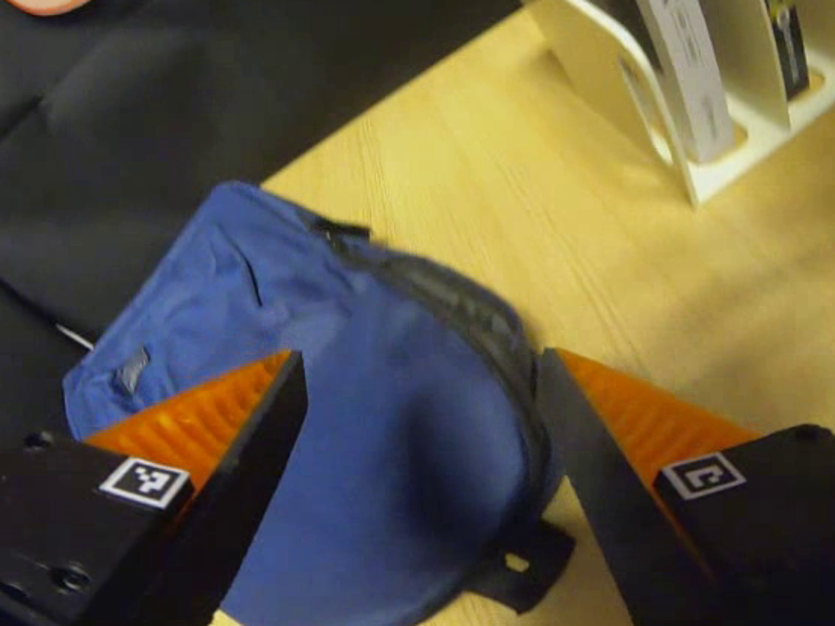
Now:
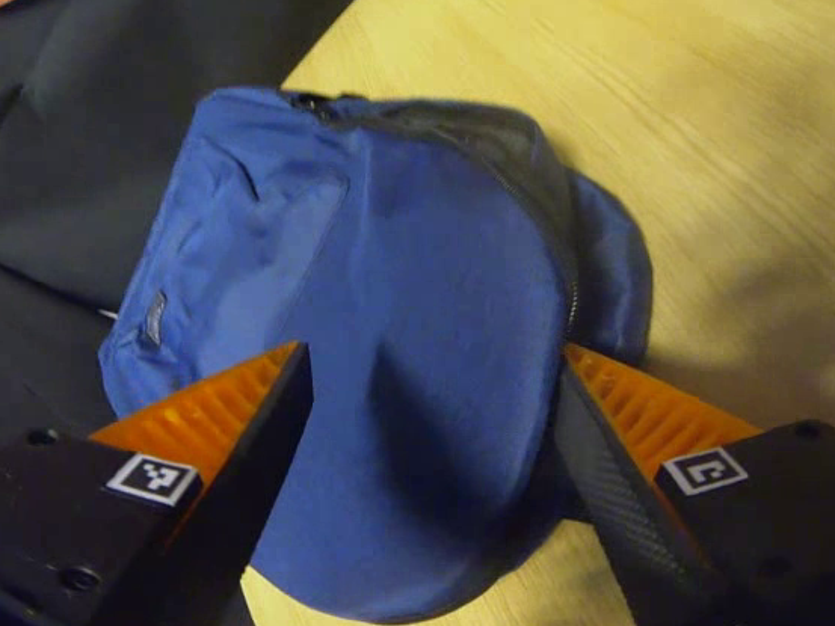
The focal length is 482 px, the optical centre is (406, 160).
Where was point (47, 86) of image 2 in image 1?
[66, 107]
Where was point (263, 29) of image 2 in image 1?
[282, 106]
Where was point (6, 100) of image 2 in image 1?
[24, 107]
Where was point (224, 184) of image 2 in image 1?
[227, 274]
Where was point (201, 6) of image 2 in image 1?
[233, 76]
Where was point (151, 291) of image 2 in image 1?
[133, 344]
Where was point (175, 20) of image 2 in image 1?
[206, 82]
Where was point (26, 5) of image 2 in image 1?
[68, 23]
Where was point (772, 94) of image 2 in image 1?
[713, 322]
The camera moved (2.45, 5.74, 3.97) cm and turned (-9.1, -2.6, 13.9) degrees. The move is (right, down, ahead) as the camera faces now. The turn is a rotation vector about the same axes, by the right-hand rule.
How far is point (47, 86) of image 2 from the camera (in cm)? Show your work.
Match in image 1: (66, 107)
Lens distortion: too large to triangulate
Estimated depth ≈ 52.6 cm
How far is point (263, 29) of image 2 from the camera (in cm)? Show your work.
Match in image 1: (282, 106)
Lens distortion: too large to triangulate
Estimated depth ≈ 59.4 cm
